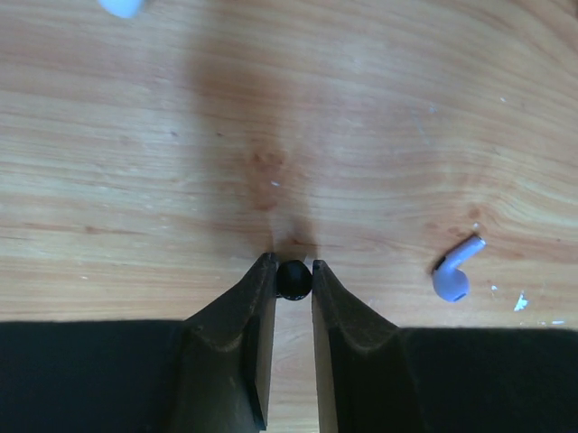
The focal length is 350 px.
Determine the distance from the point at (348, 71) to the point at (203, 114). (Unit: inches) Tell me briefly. roughly 1.8 inches
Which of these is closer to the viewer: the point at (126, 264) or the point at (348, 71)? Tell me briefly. The point at (348, 71) is closest.
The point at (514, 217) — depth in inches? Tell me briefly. It's 6.1 inches away.
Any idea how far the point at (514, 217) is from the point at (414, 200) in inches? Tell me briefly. approx 2.1 inches
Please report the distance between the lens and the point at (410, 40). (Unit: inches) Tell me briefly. It's about 4.1 inches away.
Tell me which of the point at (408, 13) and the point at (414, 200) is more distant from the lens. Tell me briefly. The point at (414, 200), it's more distant.
